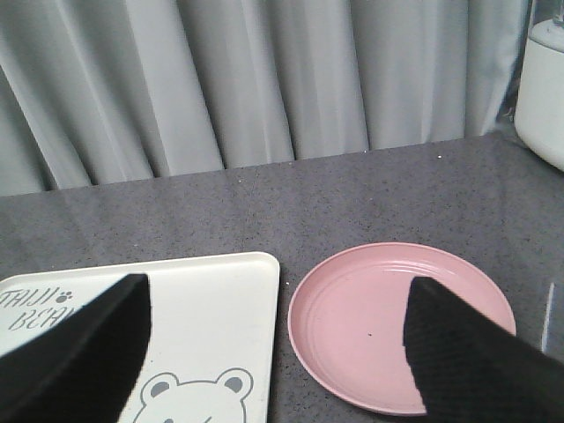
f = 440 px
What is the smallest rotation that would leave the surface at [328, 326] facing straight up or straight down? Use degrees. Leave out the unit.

4

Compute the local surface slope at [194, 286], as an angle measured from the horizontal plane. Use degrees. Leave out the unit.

2

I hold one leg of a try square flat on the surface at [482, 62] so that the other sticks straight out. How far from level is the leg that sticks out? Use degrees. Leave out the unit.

2

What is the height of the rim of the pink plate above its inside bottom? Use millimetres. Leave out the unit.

22

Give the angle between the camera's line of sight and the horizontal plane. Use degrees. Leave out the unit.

33

